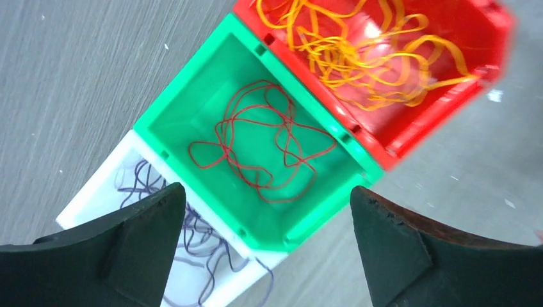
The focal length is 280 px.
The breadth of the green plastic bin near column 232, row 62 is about 11.8 centimetres.
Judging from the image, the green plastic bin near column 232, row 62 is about 17.9 centimetres long.
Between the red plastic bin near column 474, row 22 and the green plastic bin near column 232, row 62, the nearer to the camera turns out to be the red plastic bin.
